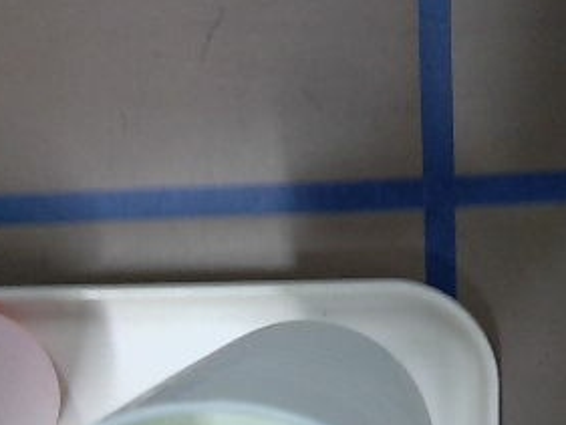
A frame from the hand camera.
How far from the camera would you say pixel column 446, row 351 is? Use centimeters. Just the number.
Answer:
29.7
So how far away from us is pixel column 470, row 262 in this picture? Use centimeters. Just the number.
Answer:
29.5
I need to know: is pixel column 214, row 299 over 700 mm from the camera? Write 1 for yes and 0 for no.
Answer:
0
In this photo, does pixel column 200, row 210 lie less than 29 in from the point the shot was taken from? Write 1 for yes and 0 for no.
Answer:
1
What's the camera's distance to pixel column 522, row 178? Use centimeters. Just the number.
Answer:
28.8
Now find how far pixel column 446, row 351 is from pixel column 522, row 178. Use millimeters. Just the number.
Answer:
61
